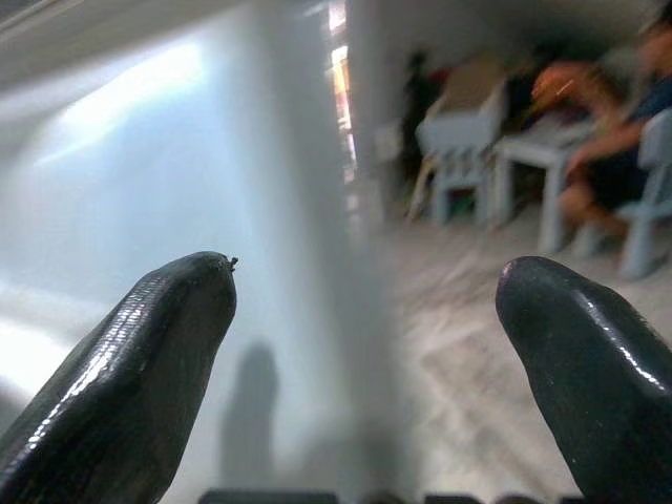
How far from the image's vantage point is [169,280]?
0.247 ft

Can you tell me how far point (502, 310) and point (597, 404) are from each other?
0.122ft

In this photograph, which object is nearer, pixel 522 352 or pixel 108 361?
pixel 108 361

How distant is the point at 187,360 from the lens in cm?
7.6

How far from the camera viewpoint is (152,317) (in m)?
0.067

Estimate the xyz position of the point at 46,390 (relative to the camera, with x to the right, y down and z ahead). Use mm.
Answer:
(-40, 19, 58)

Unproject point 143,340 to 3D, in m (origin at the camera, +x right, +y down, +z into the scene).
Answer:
(-0.029, 0.013, 0.064)

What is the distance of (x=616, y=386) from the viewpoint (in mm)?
64

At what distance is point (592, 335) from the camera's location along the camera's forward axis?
0.229 feet

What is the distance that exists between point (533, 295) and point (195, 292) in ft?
0.223

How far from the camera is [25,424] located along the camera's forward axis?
0.181 ft

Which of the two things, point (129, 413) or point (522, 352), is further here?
point (522, 352)

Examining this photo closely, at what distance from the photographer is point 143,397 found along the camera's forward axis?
61 mm

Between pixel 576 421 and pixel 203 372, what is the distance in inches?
2.74

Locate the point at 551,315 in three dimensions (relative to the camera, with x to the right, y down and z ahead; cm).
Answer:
(4.1, 1.2, 8.2)

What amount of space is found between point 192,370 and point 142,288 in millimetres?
18

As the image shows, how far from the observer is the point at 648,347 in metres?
0.063

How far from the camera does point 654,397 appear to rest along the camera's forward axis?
0.200 ft
